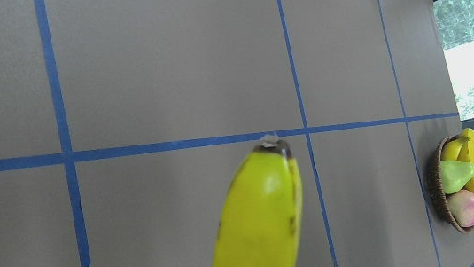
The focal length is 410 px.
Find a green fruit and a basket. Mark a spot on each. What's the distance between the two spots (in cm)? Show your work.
Green fruit: pixel (458, 173), depth ≈ 91.6 cm
Basket: pixel (434, 186), depth ≈ 93.5 cm
Difference across the image ≈ 5.4 cm
Depth difference = 93.5 − 91.6 = 1.9 cm
Distance = √(difference across the image² + depth difference²) = √(5.4² + 1.9²) = 5.7 cm
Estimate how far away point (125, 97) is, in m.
0.440
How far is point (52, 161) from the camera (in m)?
0.375
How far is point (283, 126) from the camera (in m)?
0.619
